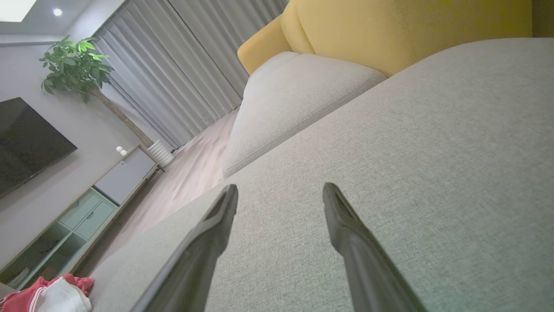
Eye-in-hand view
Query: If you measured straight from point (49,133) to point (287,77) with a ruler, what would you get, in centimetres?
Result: ~272 cm
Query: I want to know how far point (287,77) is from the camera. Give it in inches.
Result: ~38 in
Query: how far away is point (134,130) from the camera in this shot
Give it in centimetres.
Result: ~309 cm
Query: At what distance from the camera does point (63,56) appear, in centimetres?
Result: ~244 cm
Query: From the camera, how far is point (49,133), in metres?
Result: ~2.15 m
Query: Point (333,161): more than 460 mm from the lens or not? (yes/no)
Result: no
